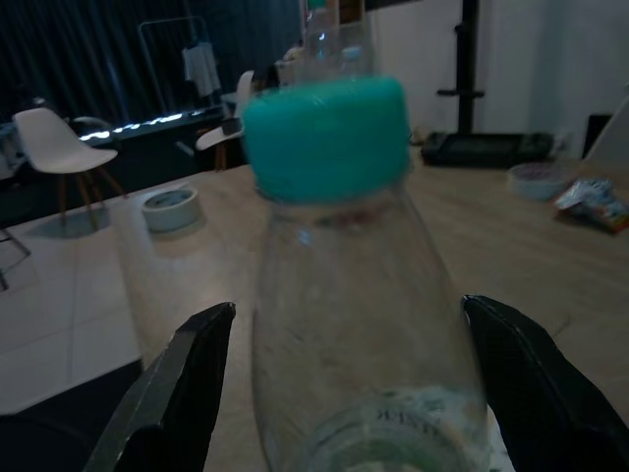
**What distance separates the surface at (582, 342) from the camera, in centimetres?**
30.0 cm.

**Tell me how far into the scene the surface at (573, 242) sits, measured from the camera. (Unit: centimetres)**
42.6 cm.

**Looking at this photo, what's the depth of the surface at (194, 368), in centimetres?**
7.8 cm.

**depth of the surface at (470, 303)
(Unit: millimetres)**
99 mm.

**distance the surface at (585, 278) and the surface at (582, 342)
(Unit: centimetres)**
9.5 cm.

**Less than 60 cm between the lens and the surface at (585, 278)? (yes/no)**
Yes.

